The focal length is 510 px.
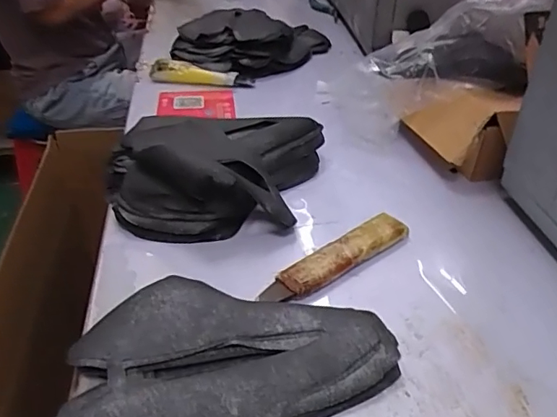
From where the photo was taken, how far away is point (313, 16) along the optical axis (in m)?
1.249

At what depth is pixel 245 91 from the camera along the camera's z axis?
34.41 inches

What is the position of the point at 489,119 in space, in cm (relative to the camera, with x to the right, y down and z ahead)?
(24.6, -10.4, 60.3)

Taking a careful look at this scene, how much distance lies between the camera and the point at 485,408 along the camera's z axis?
40.1cm

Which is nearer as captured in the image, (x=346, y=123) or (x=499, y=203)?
(x=499, y=203)

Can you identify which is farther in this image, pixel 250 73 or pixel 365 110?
pixel 250 73

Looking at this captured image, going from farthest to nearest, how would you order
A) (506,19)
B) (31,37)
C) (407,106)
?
(31,37)
(407,106)
(506,19)

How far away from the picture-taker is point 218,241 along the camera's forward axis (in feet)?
1.820

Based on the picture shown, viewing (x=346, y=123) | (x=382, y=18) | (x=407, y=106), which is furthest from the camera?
(x=382, y=18)

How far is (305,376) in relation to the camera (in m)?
0.395

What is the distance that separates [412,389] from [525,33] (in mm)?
447

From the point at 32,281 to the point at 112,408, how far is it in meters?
1.217

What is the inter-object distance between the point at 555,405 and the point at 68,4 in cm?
122.5

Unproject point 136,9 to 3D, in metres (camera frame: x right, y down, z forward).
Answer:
(-0.532, -0.746, 1.915)

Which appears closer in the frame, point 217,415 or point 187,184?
point 217,415

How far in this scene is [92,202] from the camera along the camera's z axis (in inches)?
55.58

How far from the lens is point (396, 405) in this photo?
0.402m

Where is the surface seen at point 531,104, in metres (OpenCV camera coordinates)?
(0.273, -0.113, 0.559)

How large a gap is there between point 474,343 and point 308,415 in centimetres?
16.9

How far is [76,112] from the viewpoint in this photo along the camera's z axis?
4.470 ft

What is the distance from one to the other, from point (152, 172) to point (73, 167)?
902mm

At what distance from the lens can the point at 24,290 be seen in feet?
4.722

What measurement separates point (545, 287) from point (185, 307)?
353 millimetres
